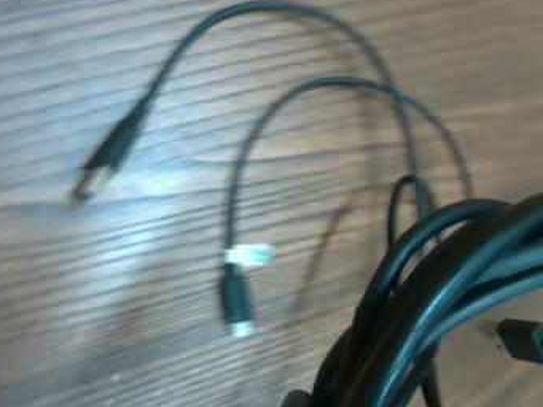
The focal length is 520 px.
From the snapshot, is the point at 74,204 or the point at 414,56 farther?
the point at 414,56

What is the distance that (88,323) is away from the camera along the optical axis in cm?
22.2

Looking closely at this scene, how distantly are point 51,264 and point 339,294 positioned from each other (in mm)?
133

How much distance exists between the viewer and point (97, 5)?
0.234 metres

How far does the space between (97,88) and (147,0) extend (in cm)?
4.6

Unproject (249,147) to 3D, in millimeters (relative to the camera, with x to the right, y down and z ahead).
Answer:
(-10, -27, 253)

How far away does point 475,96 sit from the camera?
1.005 feet

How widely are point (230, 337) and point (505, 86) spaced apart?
0.750ft

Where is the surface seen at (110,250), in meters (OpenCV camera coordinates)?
(-0.067, 0.020, 0.228)

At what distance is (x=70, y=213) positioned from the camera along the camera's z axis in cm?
22.4

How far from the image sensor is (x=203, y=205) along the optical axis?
243 millimetres

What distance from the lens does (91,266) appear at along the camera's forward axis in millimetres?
224

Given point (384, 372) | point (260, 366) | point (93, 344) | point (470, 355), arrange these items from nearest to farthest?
point (384, 372), point (93, 344), point (260, 366), point (470, 355)

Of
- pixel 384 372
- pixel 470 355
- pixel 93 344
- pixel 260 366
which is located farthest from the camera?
pixel 470 355

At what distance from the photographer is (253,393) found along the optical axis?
0.800 ft

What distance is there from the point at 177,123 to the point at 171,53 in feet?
0.103

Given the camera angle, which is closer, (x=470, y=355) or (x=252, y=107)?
(x=252, y=107)

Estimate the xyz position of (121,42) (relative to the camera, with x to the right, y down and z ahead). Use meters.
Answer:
(-0.063, -0.069, 0.236)

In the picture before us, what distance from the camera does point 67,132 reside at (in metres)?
0.226

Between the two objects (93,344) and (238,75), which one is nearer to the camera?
(93,344)

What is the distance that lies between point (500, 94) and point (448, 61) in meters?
0.044

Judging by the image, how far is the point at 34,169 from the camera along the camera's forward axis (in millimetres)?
220

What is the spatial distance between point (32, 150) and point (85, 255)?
0.046 meters
